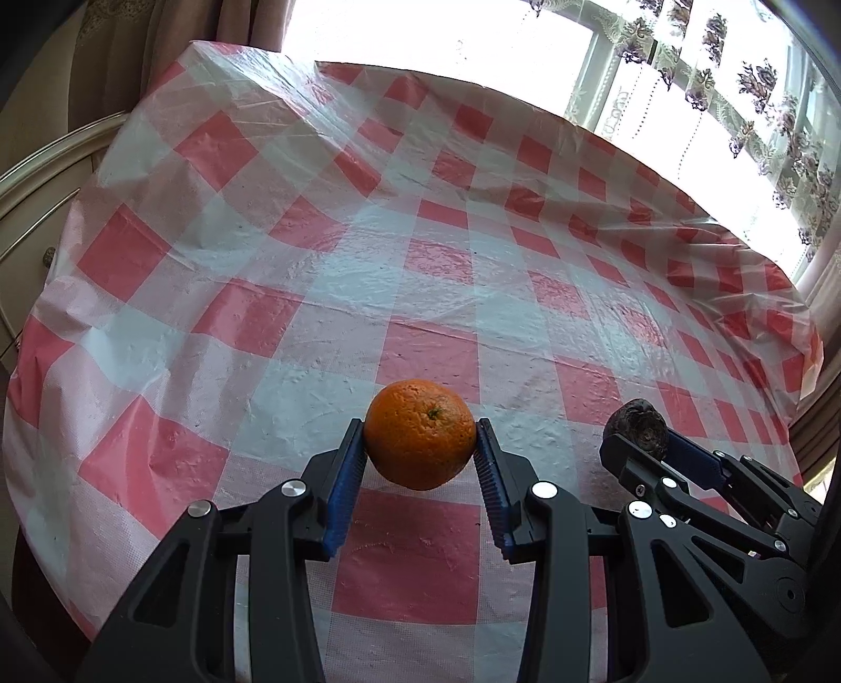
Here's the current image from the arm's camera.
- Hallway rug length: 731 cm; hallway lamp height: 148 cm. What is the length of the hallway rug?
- The hallway rug is 731 cm long.
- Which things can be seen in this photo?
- An orange, a dark wrinkled round object, black grippers, a checked tablecloth, curtains, a window and a piece of pale furniture are in view.
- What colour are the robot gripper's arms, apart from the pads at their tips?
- Black
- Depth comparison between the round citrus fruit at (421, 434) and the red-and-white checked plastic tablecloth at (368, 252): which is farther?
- the red-and-white checked plastic tablecloth
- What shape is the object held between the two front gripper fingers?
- Round, like a ball
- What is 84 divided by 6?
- 84 divided by 6 is 14.
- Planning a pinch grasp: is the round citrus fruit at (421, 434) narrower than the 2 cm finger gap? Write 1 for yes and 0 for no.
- 0
